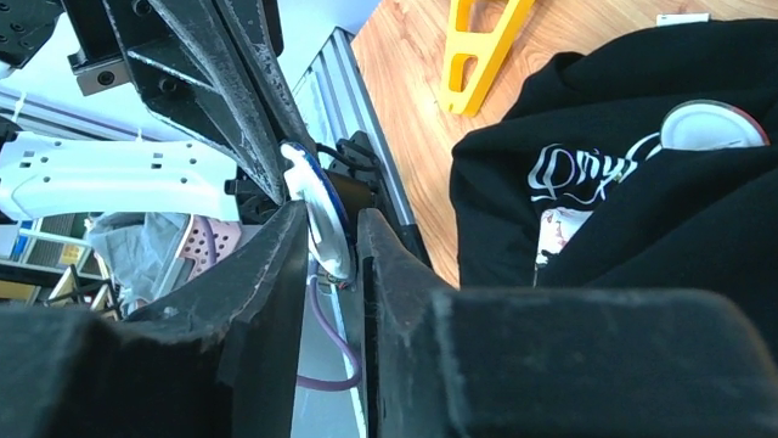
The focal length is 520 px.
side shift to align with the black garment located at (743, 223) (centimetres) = right by 14.8
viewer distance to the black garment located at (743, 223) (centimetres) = 18.8
